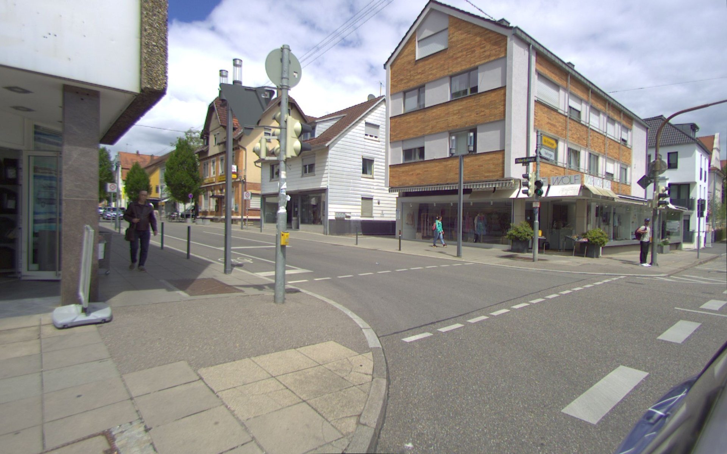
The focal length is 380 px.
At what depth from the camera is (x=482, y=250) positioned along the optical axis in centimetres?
1683

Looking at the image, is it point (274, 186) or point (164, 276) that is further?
point (274, 186)

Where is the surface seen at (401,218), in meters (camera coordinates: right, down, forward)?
(2.65, -0.26, 23.01)

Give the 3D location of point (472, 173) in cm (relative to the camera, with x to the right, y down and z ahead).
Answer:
(554, -230, 1824)

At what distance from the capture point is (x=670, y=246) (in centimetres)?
2535

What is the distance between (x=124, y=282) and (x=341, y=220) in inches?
770

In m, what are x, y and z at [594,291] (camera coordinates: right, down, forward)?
(4.98, 1.39, 7.92)

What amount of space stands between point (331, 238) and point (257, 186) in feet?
61.0

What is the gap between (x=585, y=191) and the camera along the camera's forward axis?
609 inches

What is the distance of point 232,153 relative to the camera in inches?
342

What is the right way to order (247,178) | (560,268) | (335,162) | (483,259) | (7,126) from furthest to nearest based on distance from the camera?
(247,178), (335,162), (483,259), (560,268), (7,126)

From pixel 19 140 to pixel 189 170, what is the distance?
35829 millimetres

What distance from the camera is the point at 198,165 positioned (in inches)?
1799

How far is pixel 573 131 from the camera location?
2117 cm

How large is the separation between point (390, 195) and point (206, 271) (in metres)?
21.6

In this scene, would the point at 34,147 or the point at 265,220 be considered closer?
the point at 34,147

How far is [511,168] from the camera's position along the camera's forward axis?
16703 millimetres

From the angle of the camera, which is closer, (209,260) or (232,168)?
(232,168)

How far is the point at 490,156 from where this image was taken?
17.5 m

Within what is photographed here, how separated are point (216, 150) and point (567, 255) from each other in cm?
3616

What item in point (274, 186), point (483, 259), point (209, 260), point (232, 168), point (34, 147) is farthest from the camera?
point (274, 186)

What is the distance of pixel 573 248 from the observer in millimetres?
17410

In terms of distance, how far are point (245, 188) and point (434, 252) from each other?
25976 millimetres
